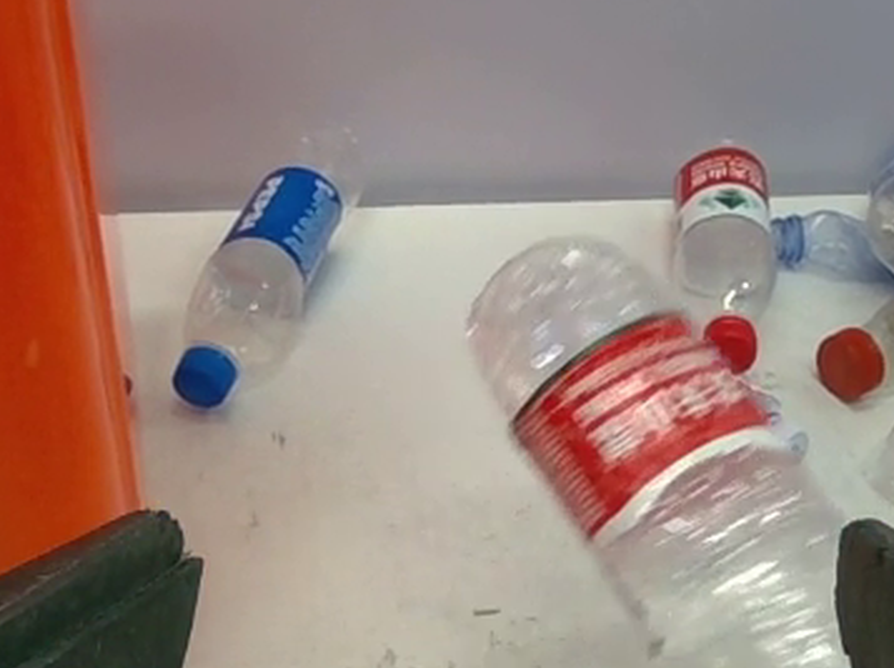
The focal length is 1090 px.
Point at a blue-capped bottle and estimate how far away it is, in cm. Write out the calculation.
Location: (236, 326)
Edges: (220, 247), (307, 285)
Size in the image = √((307 - 220)² + (285 - 247)²) = 95 px
Physical size ≈ 5.2 cm
Distance from the camera = focal length × physical size / size in the image = 1090 × 5.2 / 95 = 59.7 cm
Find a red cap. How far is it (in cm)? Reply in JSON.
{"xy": [850, 356], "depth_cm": 63.3}
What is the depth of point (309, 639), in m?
0.487
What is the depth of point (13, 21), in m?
0.231
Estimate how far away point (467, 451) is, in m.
0.586
